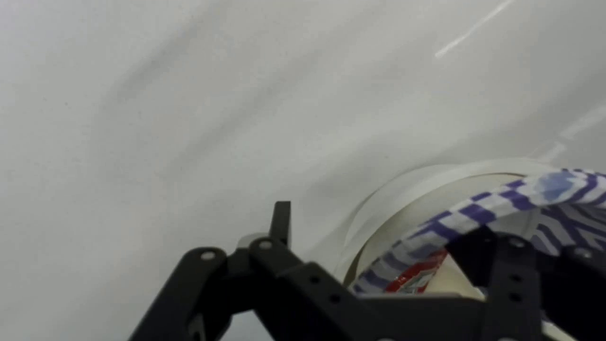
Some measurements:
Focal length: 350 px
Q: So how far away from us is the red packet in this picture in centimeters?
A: 17.8 cm
